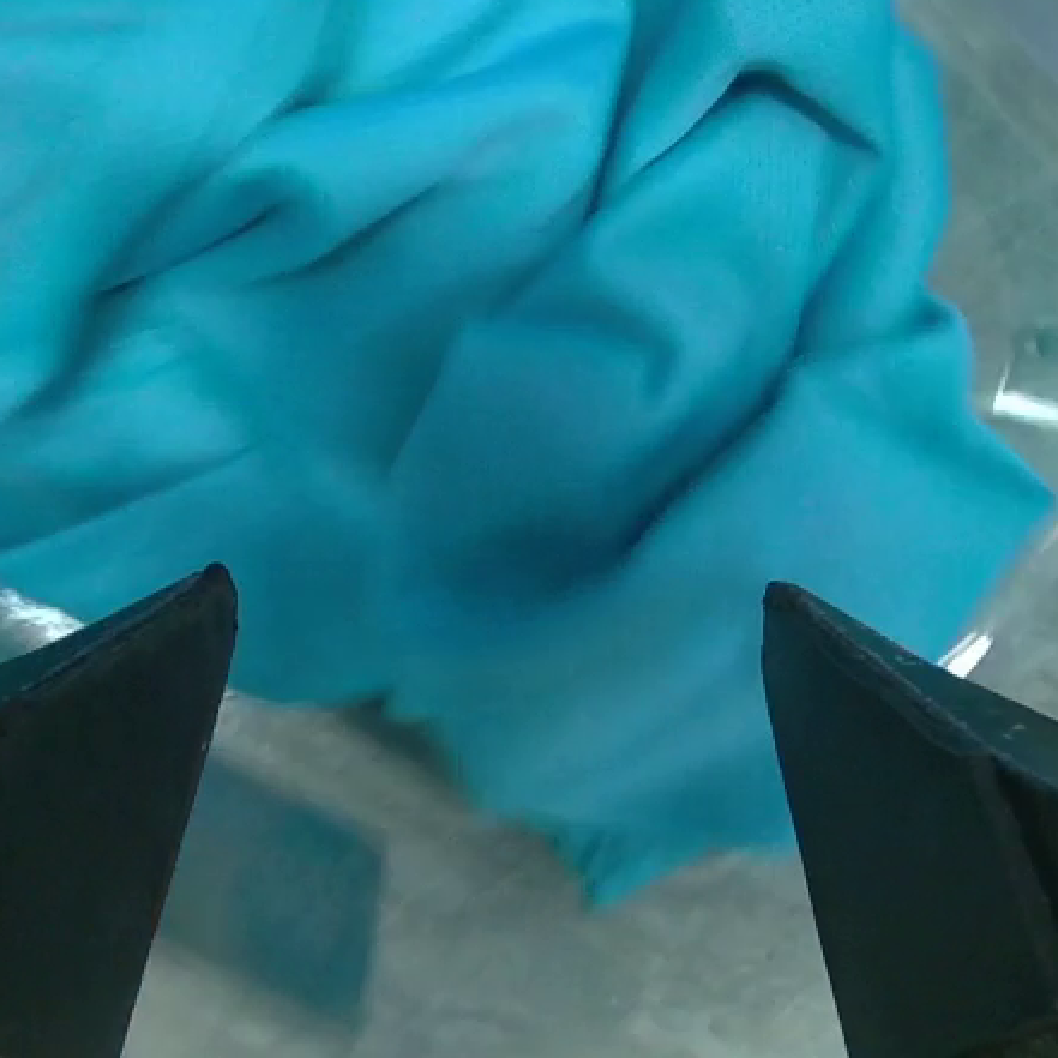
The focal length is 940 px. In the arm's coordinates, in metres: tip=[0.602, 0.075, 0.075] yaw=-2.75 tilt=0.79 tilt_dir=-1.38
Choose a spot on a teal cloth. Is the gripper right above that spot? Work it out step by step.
Teal cloth: at (442, 267)
Spot straight below the gripper: (469, 562)
Gap right in the picture ≈ -0.004 m
Gap up in the picture ≈ 0.056 m
Picture right, in the arm's axes = (cos(yaw), sin(yaw)) = (cos(-2.75), sin(-2.75)) = (-0.924, -0.382)
Picture up, in the arm's axes = (-sin(yaw), cos(yaw)) = (0.382, -0.924)
Move = gap right × picture right + gap up × picture up = -0.004 × (-0.924, -0.382) + 0.056 × (0.382, -0.924) = (0.025, -0.050) m
New position = tip + move = (0.602, 0.075) + (0.025, -0.050) = (0.627, 0.025) m
Distance to move = √(0.025² + (-0.050)²) = 0.056 m
Lined up (within 0.02 m)? 0.056 ≥ 0.02, so no
